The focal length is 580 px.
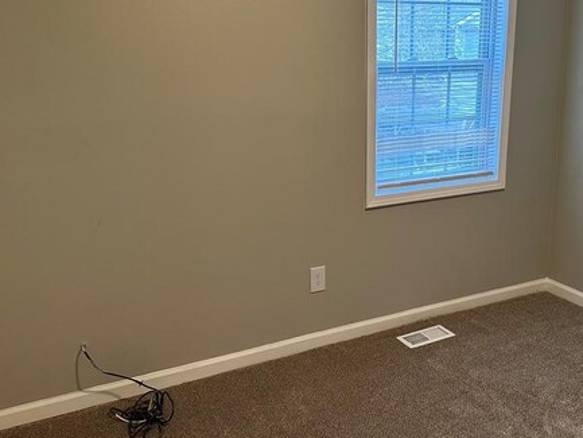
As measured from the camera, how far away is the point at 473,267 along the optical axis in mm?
2984

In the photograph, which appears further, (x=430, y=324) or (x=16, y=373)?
(x=430, y=324)

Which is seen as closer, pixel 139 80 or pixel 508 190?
pixel 139 80

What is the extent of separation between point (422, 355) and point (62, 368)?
149 cm

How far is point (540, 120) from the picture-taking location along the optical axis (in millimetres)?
2908

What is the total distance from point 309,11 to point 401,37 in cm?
47

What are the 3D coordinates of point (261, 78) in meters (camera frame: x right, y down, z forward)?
(-0.12, -0.56, 2.30)

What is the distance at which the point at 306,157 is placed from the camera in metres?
2.46

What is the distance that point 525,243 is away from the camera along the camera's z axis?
10.1 feet

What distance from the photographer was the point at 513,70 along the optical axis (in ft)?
9.03

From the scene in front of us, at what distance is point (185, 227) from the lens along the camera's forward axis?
2.34 metres

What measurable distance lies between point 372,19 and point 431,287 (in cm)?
135

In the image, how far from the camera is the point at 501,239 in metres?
3.01

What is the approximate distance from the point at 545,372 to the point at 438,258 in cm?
75

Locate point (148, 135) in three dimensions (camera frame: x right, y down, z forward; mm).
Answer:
(-528, -313, 2202)

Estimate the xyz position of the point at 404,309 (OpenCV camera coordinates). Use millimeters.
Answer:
(572, 454, 2873)

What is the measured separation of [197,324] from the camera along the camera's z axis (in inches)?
97.3

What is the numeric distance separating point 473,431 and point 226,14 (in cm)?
179

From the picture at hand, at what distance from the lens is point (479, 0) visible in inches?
104

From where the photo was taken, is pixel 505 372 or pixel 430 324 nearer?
pixel 505 372

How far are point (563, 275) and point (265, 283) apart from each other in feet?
5.65
